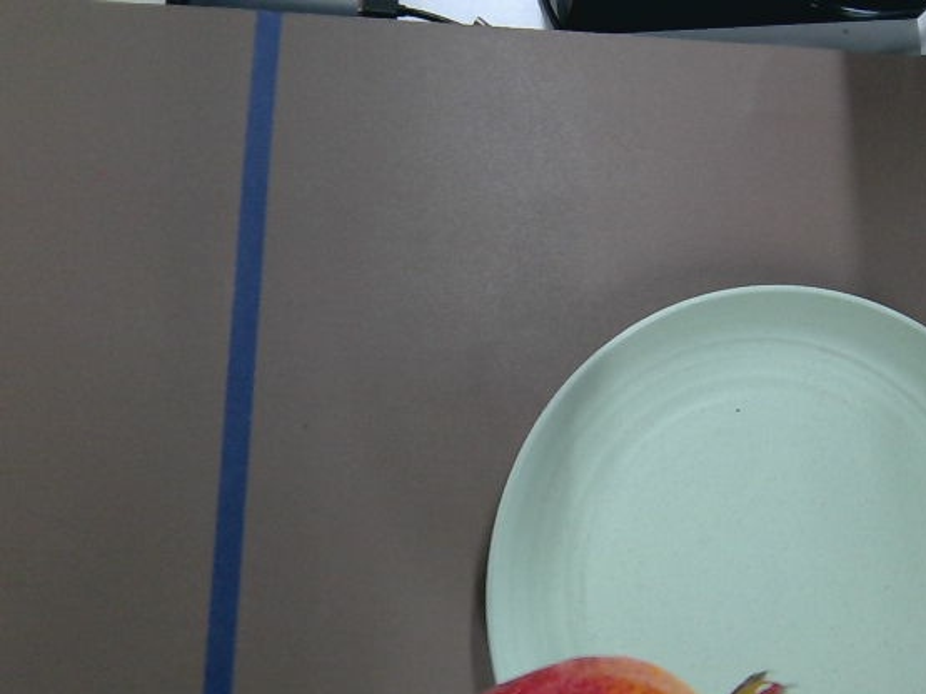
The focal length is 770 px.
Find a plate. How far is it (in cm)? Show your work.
Position in the image: (776, 482)
Opposite edges: (764, 668), (882, 308)
Apparent size = sqrt((882 - 764)**2 + (668 - 308)**2) = 379 px
Real size ~ 14.5 cm
Distance = focal length * real size / apparent size = 770 * 14.5 / 379 = 29.5 cm
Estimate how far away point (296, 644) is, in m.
0.259
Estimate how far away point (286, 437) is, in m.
0.268
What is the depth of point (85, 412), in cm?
25.9
